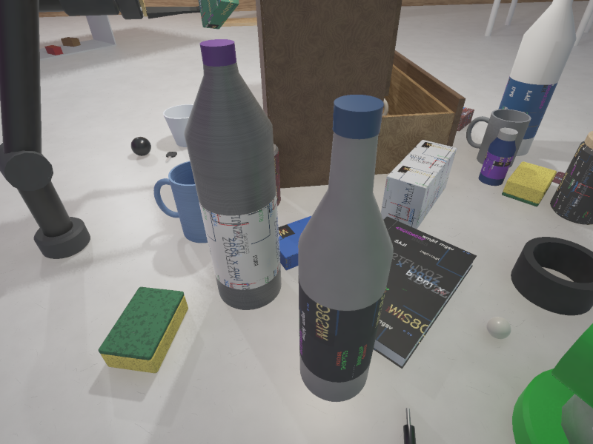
Query: Is pixel (519, 286) nearer the camera than the ball located at (499, 328), or is it the reverse?
Options: pixel (519, 286) | the ball located at (499, 328)
Result: the ball located at (499, 328)
Query: how much farther is pixel (168, 394) compared to pixel (577, 423)
Options: 51mm | 32mm | 82mm
Result: 82mm
Query: the camera and the bottle located at (499, 157) less than 400mm apart?
Options: Yes | No
Result: No
Query: How far is pixel (310, 172) from me, looking through this camera?
Options: 1469mm | 685mm
Result: 685mm
Query: I'd like the distance from the camera to the sponge located at (528, 183).
Options: 638mm | 1080mm | 377mm | 1827mm
Result: 638mm
Query: Less than 300mm between the lens and pixel (283, 138)?
Options: Yes | No
Result: No
Query: Which object lies further away from the lens, pixel (570, 434) or pixel (12, 119)?
Options: pixel (12, 119) | pixel (570, 434)
Result: pixel (12, 119)
